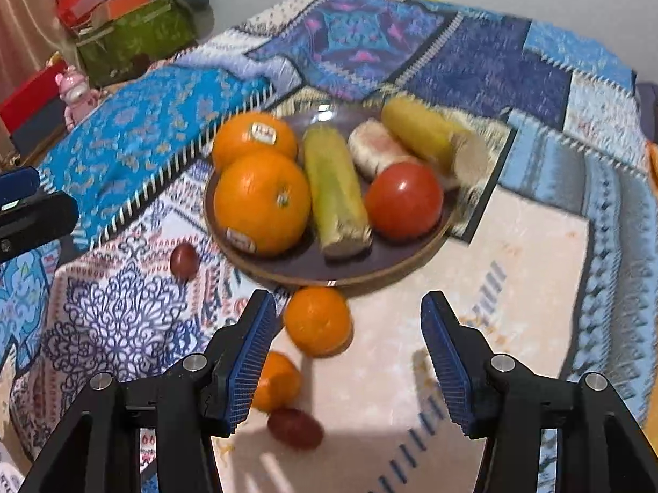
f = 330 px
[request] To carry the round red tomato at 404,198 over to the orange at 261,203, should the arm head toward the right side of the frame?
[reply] no
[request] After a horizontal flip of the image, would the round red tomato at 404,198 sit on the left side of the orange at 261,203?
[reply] yes
